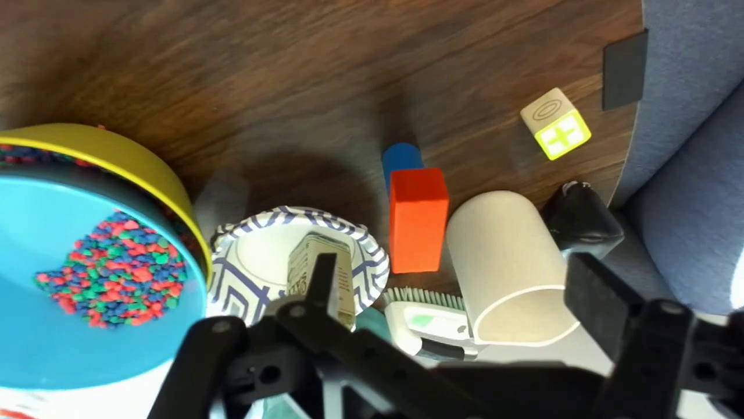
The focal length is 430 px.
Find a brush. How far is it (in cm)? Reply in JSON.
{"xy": [430, 320], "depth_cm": 42.6}
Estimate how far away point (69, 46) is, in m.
0.244
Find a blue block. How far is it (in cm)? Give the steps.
Location: (401, 157)
Endpoints: (383, 174), (418, 149)
Apparent size = sqrt((418 - 383)^2 + (174 - 149)^2) = 43 px
True size: about 3.1 cm
Distance from the camera = focal length * true size / apparent size = 430 * 3.1 / 43 = 31.0 cm
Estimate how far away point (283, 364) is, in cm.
11.4
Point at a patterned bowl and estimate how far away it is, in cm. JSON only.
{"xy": [372, 256], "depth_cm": 33.0}
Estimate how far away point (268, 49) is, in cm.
25.4
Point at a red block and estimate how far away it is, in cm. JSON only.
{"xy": [418, 227], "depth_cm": 23.7}
